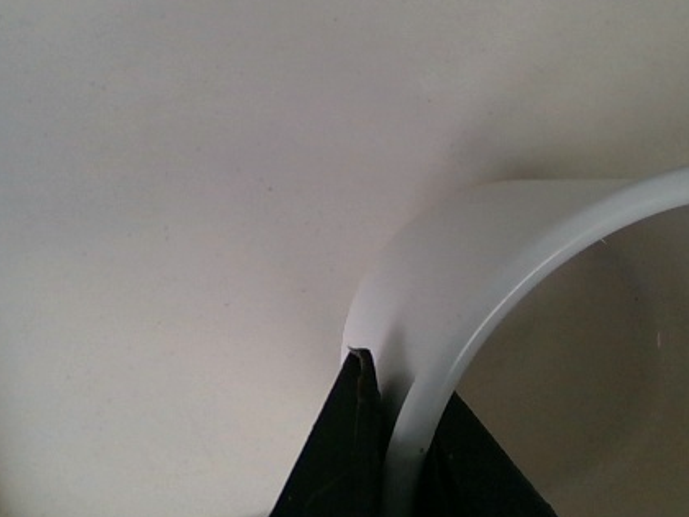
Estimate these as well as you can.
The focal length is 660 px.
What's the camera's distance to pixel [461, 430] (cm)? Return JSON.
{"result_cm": 8.0}
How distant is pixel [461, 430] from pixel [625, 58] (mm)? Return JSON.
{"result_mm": 144}
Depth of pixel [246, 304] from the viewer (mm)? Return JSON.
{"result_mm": 177}
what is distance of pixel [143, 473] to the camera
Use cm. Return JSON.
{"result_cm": 17.6}
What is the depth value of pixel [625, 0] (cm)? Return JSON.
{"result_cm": 18.3}
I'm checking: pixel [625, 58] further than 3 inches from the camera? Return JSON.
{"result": true}
